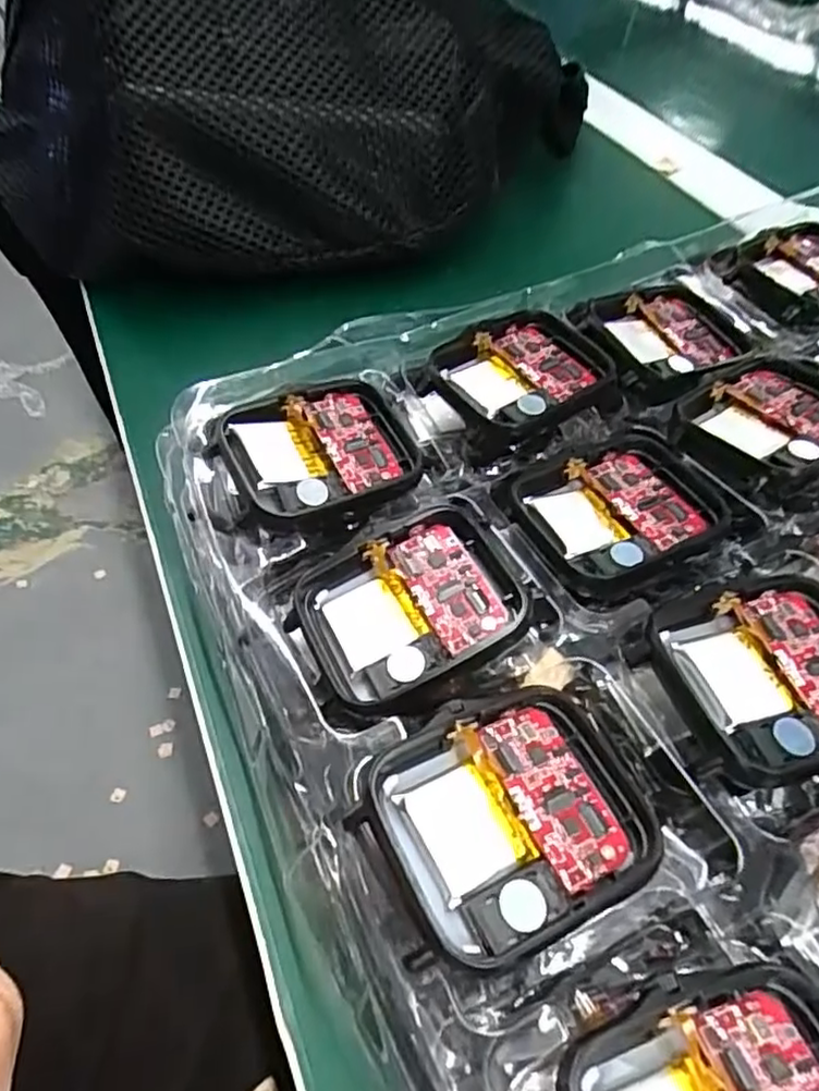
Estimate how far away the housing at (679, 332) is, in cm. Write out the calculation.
Opposite edges: (590, 308), (750, 347)
Real span ≈ 4.8 cm
Apparent span = √((750 − 590)² + (347 − 308)²) = 165 px
Focal length ≈ 700 px
Depth = focal length × real span / apparent span = 700 × 4.8 / 165 = 20.4 cm
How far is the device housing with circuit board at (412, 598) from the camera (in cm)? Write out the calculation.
Opposite edges: (317, 667), (501, 557)
Real span ≈ 4.5 cm
Apparent span = √((501 − 317)² + (667 − 557)²) = 214 px
Depth = focal length × real span / apparent span = 700 × 4.5 / 214 = 14.7 cm
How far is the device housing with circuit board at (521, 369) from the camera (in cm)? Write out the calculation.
Opposite edges: (429, 371), (615, 371)
Real span ≈ 5.0 cm
Apparent span = 615 − 429 = 186 px
Depth = focal length × real span / apparent span = 700 × 5.0 / 186 = 18.8 cm
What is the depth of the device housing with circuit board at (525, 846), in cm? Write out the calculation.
Opposite edges: (402, 896), (615, 753)
Real span ≈ 4.3 cm
Apparent span = √((615 − 402)² + (896 − 753)²) = 257 px
Depth = focal length × real span / apparent span = 700 × 4.3 / 257 = 11.7 cm
